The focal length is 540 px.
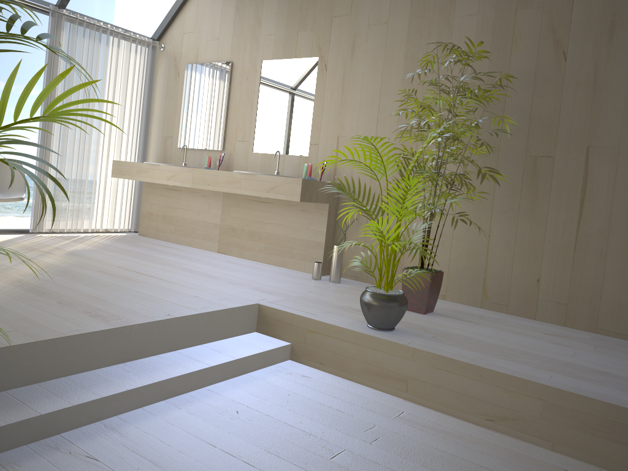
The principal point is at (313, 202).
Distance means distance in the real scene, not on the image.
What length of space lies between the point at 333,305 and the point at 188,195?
2542 millimetres

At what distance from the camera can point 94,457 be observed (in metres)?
1.84

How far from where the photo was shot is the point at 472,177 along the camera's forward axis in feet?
12.7

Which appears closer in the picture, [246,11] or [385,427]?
[385,427]

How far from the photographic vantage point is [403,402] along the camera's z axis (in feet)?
8.59

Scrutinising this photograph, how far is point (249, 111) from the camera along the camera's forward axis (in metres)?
5.15

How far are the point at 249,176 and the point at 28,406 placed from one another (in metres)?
2.68

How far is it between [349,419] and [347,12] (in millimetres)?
3357

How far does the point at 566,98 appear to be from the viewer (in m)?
3.54

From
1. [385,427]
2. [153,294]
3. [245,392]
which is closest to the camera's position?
[385,427]

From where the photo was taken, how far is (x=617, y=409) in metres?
2.13

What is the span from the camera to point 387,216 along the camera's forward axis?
8.77 feet

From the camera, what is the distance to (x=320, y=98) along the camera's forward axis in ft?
15.4

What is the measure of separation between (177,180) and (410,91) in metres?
2.21

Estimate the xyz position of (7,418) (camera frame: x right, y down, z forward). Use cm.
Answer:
(-104, 74, 185)

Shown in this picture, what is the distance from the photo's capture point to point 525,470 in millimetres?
2070

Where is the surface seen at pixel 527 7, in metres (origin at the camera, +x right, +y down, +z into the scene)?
(1.46, -1.34, 3.70)

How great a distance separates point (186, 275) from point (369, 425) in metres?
1.98

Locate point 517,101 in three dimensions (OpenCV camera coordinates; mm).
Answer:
(1396, -694, 3717)

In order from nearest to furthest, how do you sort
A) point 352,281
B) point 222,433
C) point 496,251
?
point 222,433
point 496,251
point 352,281

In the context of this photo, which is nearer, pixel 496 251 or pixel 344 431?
pixel 344 431

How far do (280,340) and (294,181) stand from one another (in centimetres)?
141

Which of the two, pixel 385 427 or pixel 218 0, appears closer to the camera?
pixel 385 427
